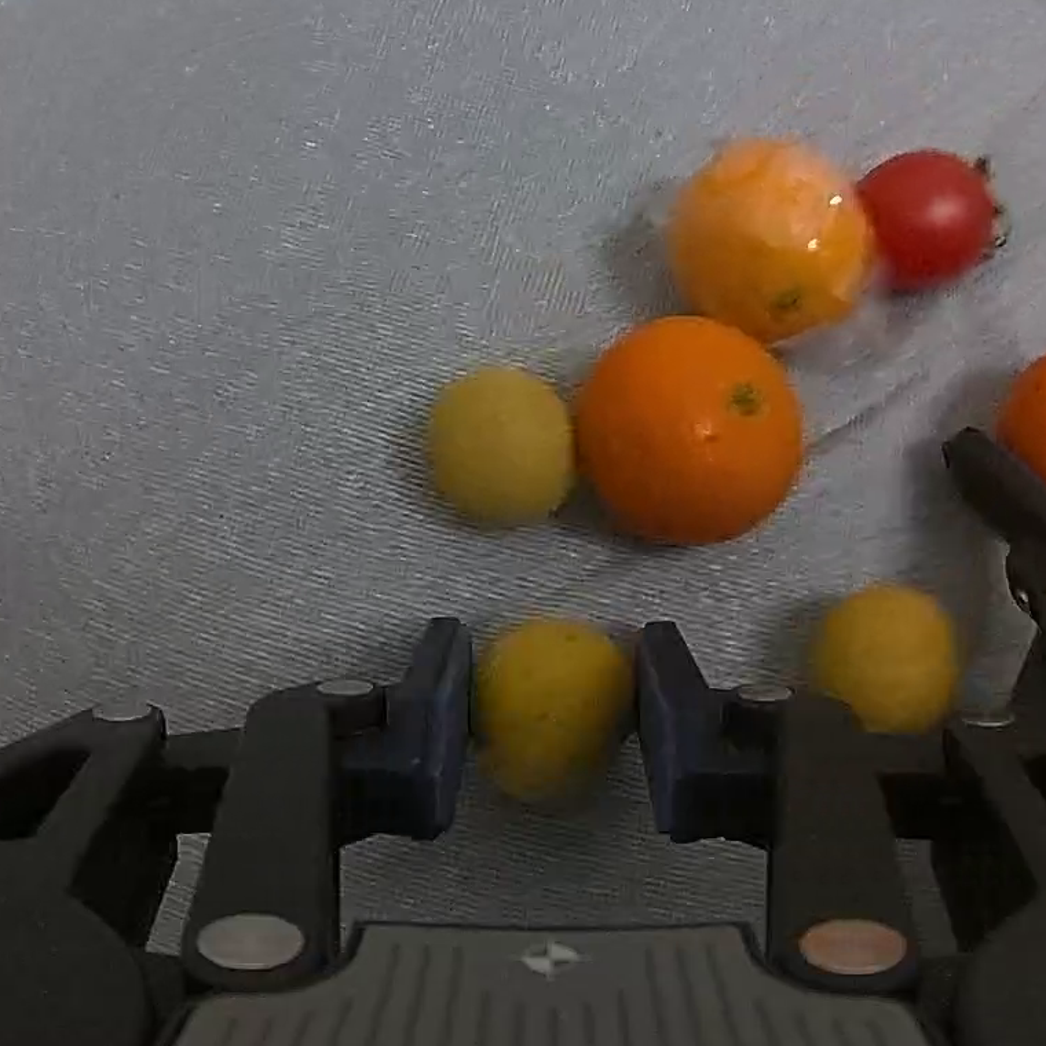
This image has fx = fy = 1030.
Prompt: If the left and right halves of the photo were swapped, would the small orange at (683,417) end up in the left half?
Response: Yes.

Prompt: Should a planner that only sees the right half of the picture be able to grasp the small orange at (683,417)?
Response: Yes.

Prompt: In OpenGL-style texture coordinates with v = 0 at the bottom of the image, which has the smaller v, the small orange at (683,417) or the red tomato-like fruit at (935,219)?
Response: The small orange.

